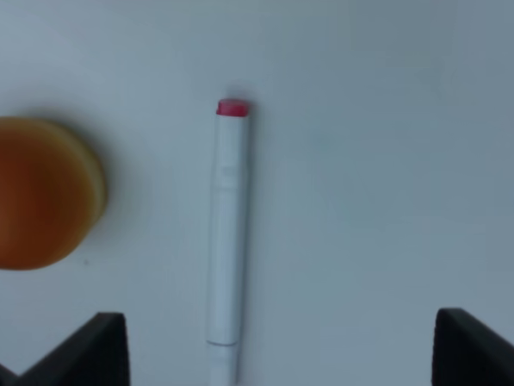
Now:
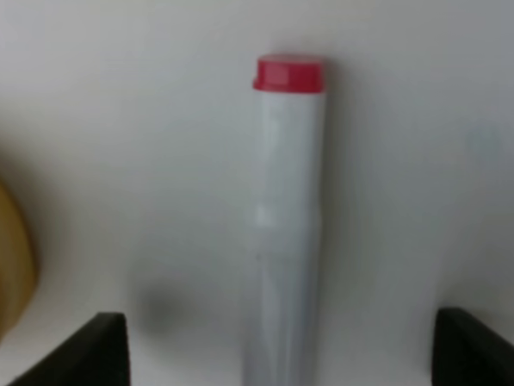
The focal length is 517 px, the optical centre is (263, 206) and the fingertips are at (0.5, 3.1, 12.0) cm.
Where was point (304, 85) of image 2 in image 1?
[237, 113]
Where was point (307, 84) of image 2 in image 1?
[239, 113]
